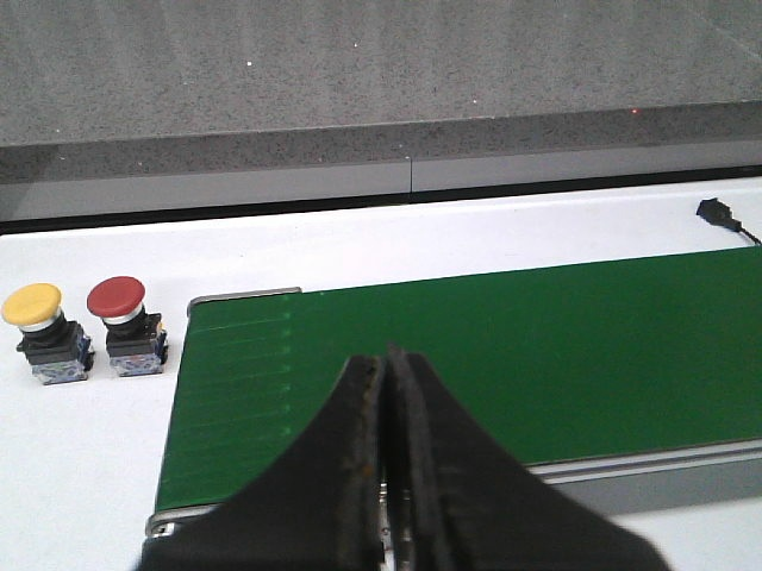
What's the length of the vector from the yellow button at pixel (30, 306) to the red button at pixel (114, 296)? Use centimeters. Estimated: 5.6 centimeters.
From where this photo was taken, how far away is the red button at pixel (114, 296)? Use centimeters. It's about 41.2 centimeters away.
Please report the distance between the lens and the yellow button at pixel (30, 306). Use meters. The camera is 0.406 meters from the yellow button at pixel (30, 306).
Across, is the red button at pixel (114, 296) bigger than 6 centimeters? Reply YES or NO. NO
